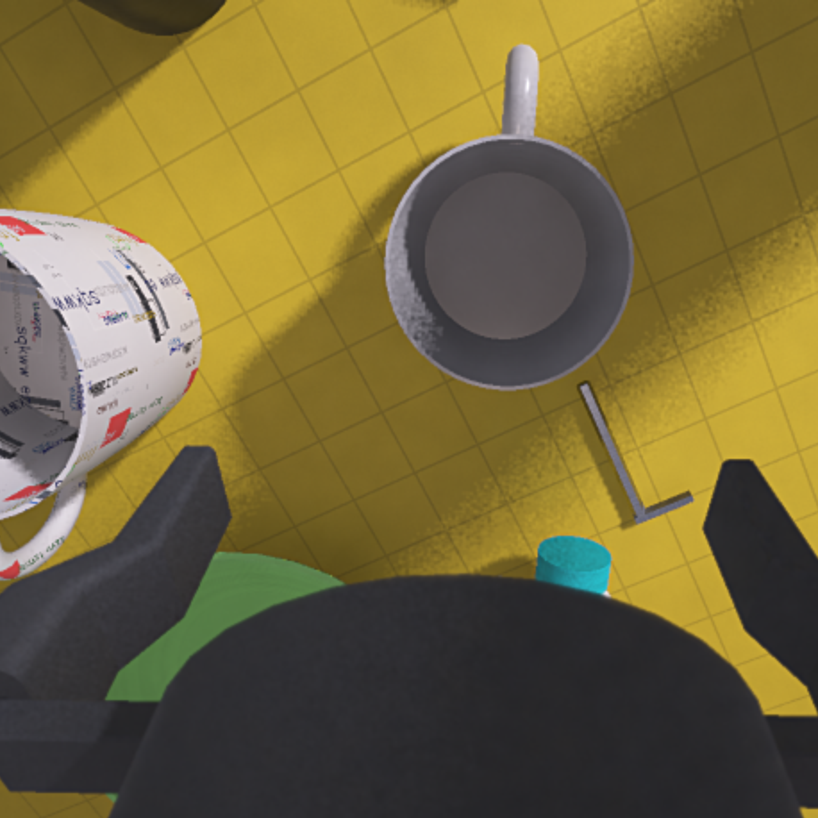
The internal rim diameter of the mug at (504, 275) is 7.4 centimetres.
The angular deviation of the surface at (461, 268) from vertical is 90°.
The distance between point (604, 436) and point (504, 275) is 8.0 centimetres.
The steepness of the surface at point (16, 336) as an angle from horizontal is 0°.
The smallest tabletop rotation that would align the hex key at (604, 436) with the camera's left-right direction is 63°.
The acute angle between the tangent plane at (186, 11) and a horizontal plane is 90°.
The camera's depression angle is 73°.
